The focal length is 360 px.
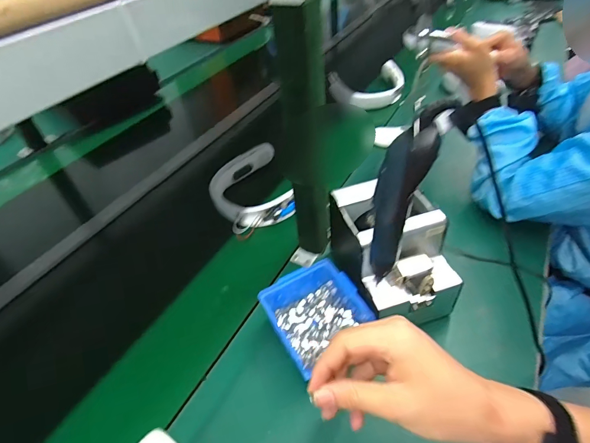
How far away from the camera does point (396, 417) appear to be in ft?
0.90

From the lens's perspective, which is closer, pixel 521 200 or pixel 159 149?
pixel 521 200

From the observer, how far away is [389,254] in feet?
1.34

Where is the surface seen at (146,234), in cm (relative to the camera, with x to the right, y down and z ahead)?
(-46.3, 4.2, 111.2)

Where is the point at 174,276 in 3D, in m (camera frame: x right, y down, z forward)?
(-0.404, 0.186, 1.195)

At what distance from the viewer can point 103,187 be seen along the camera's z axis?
1274 millimetres

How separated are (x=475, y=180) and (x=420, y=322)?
0.31m

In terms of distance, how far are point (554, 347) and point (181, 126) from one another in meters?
1.42

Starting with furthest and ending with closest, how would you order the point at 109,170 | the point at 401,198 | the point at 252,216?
1. the point at 109,170
2. the point at 252,216
3. the point at 401,198

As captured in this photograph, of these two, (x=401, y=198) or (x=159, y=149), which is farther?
(x=159, y=149)

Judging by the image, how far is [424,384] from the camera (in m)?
0.27

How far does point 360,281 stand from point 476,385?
0.768ft

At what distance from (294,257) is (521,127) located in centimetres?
47.3

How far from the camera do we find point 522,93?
2.450 feet

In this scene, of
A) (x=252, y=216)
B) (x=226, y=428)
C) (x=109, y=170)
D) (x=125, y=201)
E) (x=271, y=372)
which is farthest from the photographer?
(x=109, y=170)

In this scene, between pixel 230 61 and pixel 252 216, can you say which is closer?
pixel 252 216

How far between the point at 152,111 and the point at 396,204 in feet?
3.95

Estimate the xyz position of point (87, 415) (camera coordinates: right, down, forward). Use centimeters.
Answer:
(-31.0, 28.9, 53.0)

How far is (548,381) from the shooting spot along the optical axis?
874mm

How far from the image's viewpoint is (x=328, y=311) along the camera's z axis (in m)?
0.55

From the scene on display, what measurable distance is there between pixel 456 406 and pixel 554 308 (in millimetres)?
679

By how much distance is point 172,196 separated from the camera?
1.10 metres

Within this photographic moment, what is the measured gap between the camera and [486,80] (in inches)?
25.36
